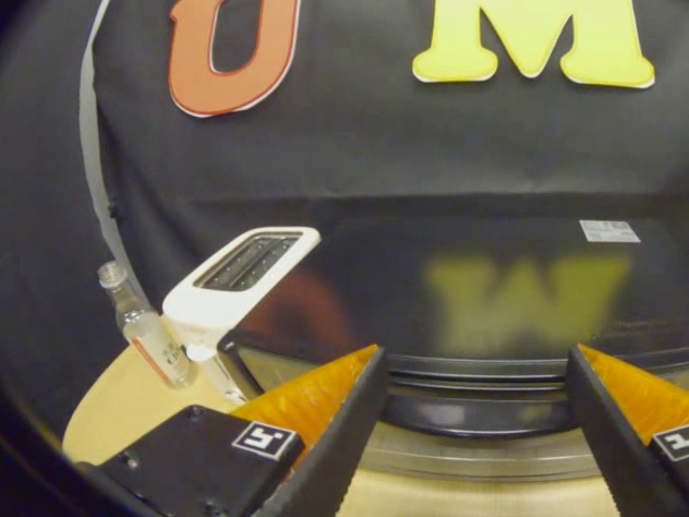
point-to-point distance the white slot toaster at 238,284–the black toaster oven at 496,300 - 24.9 cm
the black toaster oven at 496,300 camera depth - 19.3 cm
how much farther pixel 376,76 is than the white slot toaster at 238,284 - 8.8 cm
